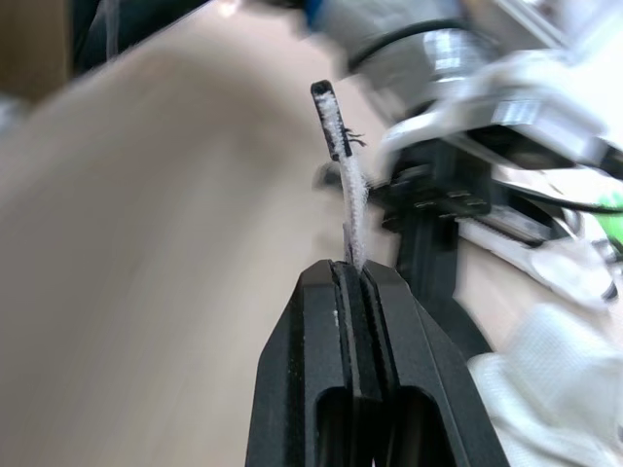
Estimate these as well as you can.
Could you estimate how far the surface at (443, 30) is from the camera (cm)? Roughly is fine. About 19 centimetres
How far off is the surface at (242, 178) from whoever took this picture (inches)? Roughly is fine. About 8 inches
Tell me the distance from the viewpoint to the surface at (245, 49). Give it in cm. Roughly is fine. About 32 centimetres
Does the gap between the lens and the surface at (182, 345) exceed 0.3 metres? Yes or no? No
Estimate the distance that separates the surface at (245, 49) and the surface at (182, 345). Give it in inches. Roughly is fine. About 10 inches
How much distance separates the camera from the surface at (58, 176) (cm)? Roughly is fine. About 16 centimetres
